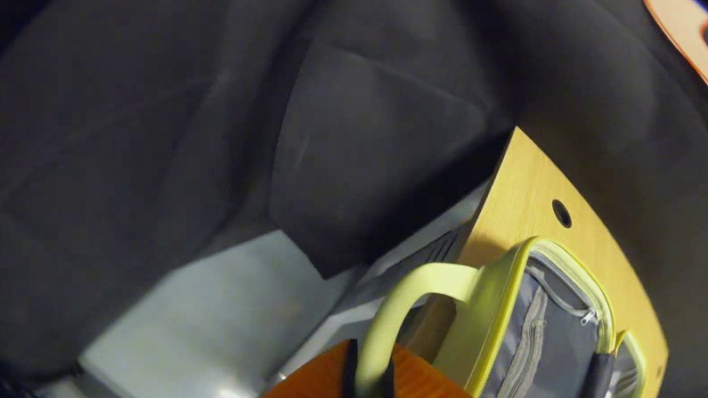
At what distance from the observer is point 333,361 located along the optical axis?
112mm

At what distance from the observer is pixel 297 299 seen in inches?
33.35

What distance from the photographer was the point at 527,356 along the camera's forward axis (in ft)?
0.554

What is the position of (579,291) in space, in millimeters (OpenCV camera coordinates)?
(237, 105, 215)

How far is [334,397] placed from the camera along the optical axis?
80mm

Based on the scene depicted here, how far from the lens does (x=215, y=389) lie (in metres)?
0.609

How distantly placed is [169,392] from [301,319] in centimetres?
55.4

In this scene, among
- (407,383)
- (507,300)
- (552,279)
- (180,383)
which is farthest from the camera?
(180,383)

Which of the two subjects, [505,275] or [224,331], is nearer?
[505,275]

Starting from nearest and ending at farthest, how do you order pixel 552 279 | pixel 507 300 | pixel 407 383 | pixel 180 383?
pixel 407 383 < pixel 507 300 < pixel 552 279 < pixel 180 383

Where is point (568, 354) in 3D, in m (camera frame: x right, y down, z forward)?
(0.214, 0.171, 0.181)

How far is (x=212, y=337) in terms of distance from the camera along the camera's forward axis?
0.697 meters

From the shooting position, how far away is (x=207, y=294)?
2.493ft

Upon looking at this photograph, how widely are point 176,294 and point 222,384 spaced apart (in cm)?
35.0

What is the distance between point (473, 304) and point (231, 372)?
2.803 feet

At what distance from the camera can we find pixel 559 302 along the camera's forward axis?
0.686 ft

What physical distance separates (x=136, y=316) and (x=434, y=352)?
0.934 m

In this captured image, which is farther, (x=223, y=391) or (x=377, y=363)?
(x=223, y=391)

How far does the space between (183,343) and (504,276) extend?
35.94 inches

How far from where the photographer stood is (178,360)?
0.618m

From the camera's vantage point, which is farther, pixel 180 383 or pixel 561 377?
pixel 180 383

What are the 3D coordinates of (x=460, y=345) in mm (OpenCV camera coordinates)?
(61, 95, 135)

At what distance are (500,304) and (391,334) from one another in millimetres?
65
